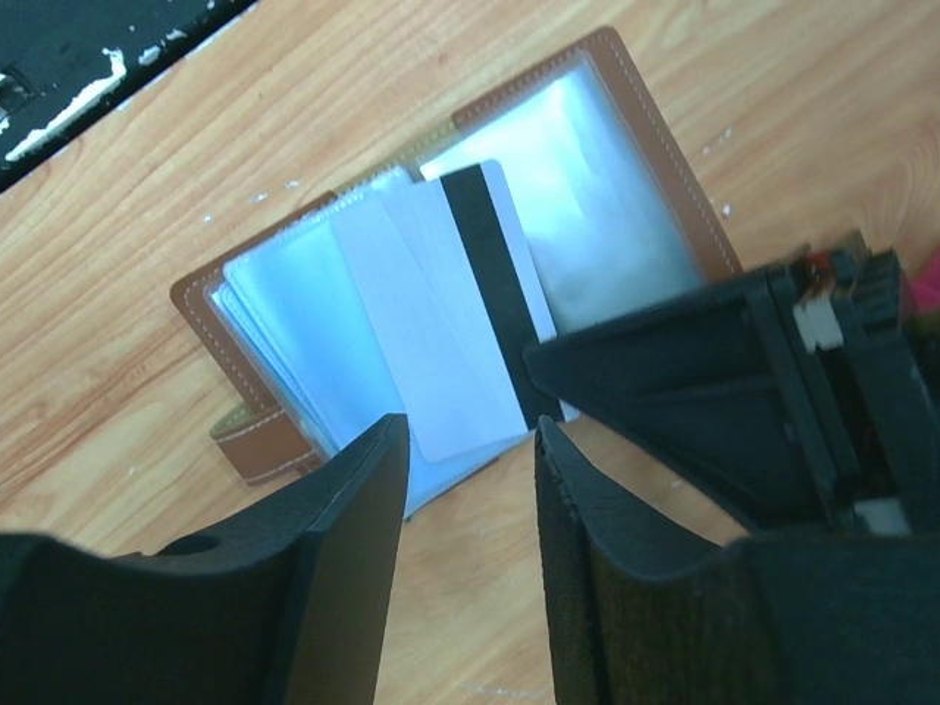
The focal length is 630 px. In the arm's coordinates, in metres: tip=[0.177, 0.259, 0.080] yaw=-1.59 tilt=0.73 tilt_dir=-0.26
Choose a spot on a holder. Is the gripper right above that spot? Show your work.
Holder: pixel (608, 191)
Spot straight below the gripper: (437, 383)
Error right in the picture: about 0.054 m
Error up in the picture: about 0.059 m
Picture right, in the arm's axes = (cos(yaw), sin(yaw)) = (cos(-1.59), sin(-1.59)) = (-0.019, -1.000)
Picture up, in the arm's axes = (-sin(yaw), cos(yaw)) = (1.000, -0.019)
Move = error right * picture right + error up * picture up = 0.054 * (-0.019, -1.000) + 0.059 * (1.000, -0.019) = (0.058, -0.055) m
New position = tip + move = (0.177, 0.259) + (0.058, -0.055) = (0.235, 0.204) m
Length of the move = sqrt(0.058^2 + (-0.055)^2) = 0.080 m
Lined up (within 0.02 m)? 0.080 >= 0.02, so no
